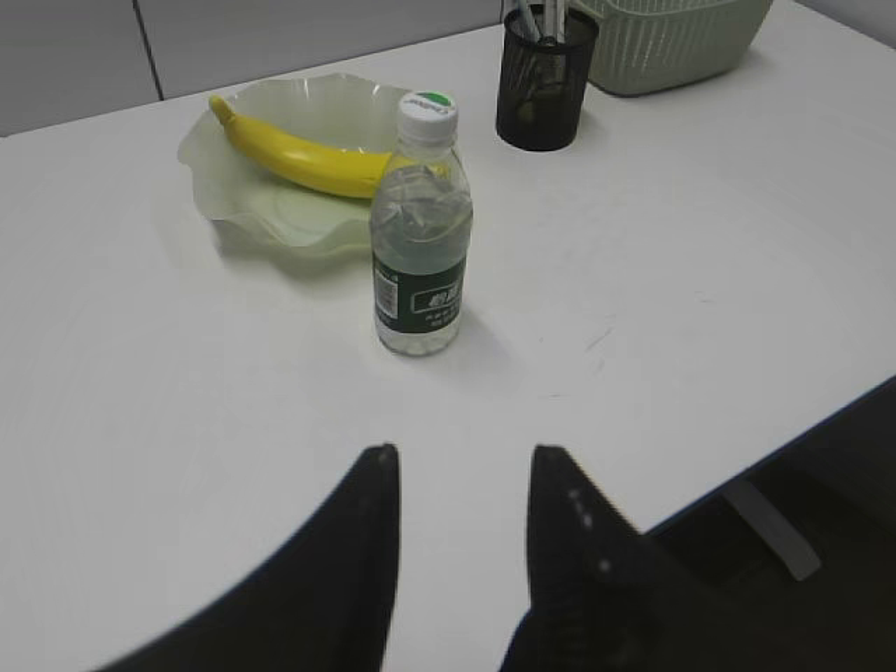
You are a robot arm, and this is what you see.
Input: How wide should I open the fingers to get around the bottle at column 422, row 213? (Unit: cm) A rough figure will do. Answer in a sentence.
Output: Edge to edge, the bottle at column 422, row 213 spans 6cm.
